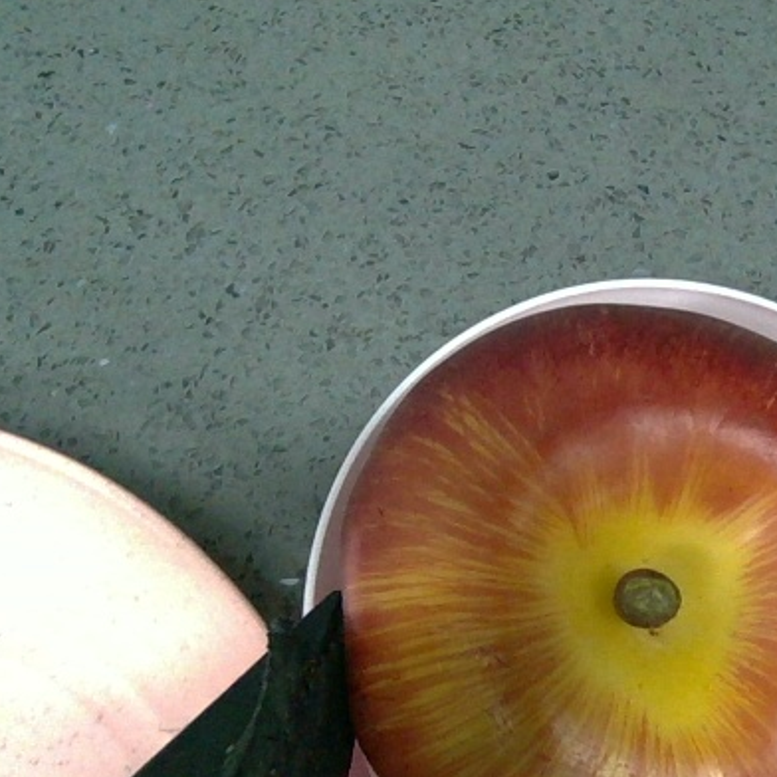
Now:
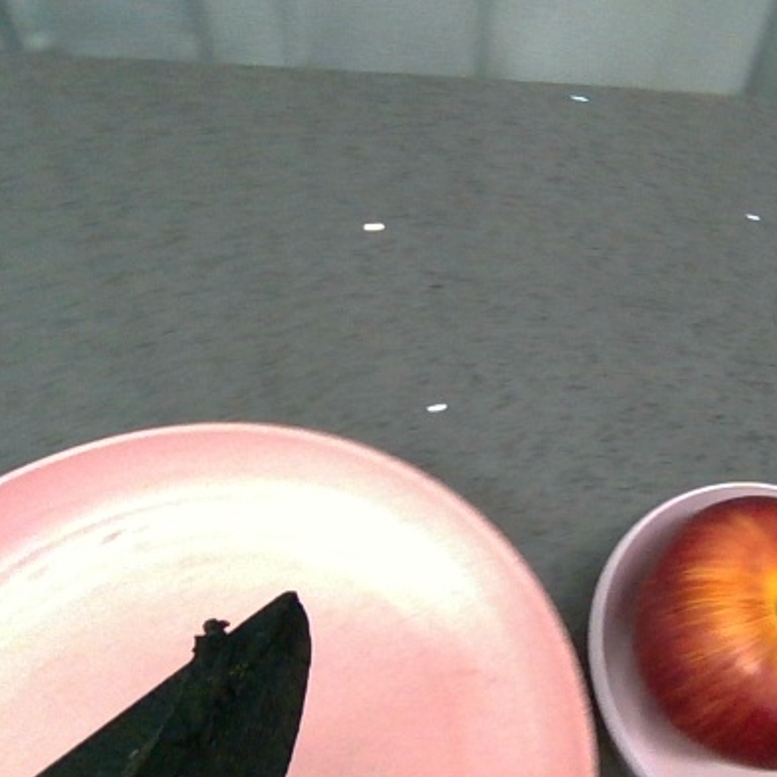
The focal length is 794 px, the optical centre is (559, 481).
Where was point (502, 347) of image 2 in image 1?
[171, 150]
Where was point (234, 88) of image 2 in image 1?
out of view
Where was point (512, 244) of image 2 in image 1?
out of view
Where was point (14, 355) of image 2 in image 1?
out of view
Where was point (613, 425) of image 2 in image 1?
[377, 234]
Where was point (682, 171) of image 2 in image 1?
out of view
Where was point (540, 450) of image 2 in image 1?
[259, 311]
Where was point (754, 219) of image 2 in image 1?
out of view
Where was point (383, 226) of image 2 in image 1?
out of view
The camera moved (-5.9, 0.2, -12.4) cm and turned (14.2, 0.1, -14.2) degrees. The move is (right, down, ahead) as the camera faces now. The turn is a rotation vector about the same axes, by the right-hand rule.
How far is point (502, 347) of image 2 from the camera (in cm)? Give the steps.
Match in image 1: (171, 150)
Lens distortion: small
With the camera's turn undone = (171, 150) rotated by (-14.2, -0.1, 14.2) degrees = (263, 285)
Shift in x = 263 - 502 = -239 px
Pixels from centre = 263 - 559 = -296 px
Depth = (focal length * move right - pixels from centre * move ahead) / shift = (794 * (-5.9) - (-296) * (-12.4)) / (-239) = (-4684.6 - 3670.4) / (-239) = -8355 / (-239) = 35.0 cm
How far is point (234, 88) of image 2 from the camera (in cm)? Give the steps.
Match in image 1: out of view, so can't triangulate
Estimated depth ≈ 40.6 cm
